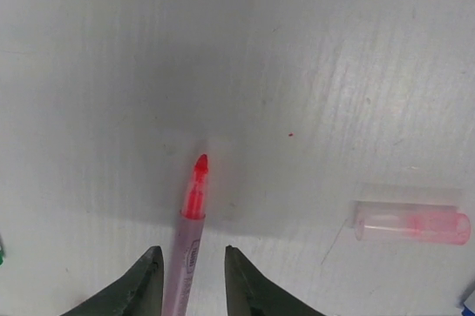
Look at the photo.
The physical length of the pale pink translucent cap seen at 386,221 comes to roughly 4 centimetres.
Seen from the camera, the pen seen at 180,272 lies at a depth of 17 centimetres.
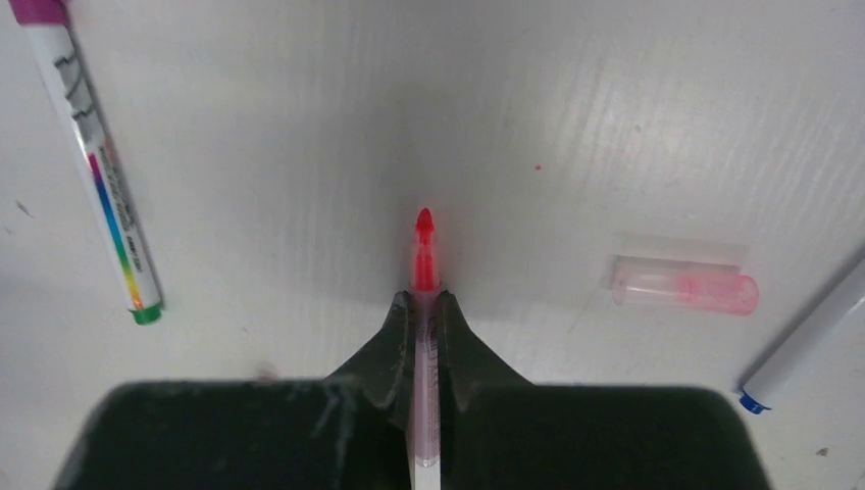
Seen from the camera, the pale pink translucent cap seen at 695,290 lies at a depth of 14 centimetres.
